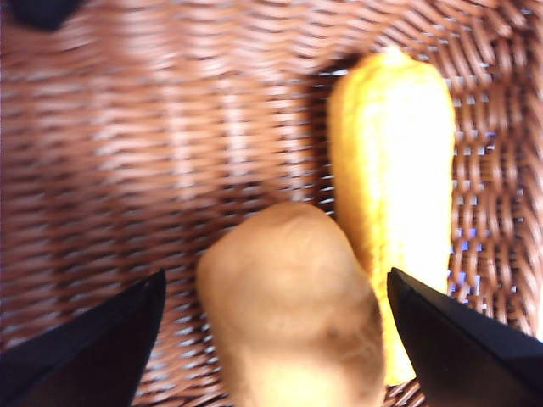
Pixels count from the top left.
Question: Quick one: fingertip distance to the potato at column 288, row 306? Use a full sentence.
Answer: The straight-line distance between the gripper tips and the potato at column 288, row 306 is 15mm.

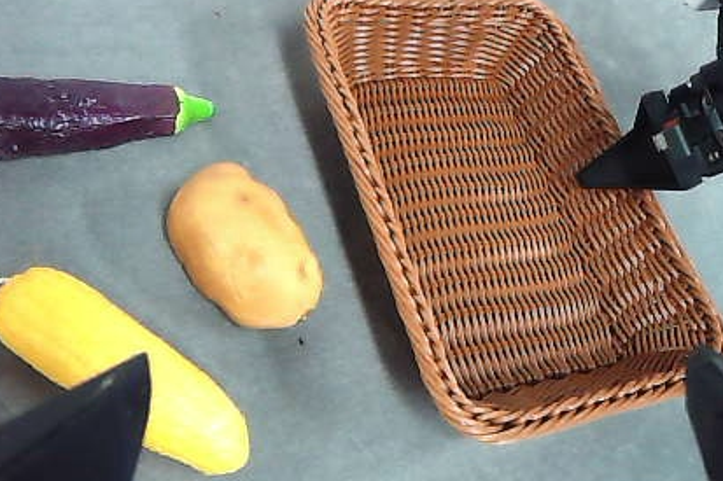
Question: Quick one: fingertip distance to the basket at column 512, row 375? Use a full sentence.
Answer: The straight-line distance between the gripper tips and the basket at column 512, row 375 is 340mm.

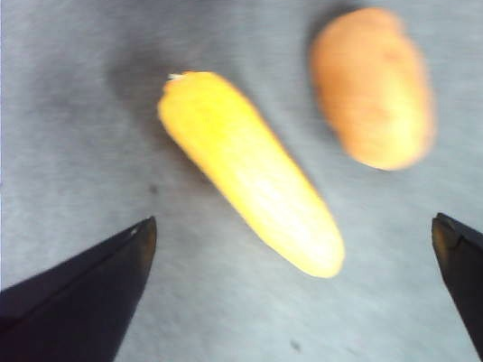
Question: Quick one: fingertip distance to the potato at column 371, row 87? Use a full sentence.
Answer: The straight-line distance between the gripper tips and the potato at column 371, row 87 is 111mm.

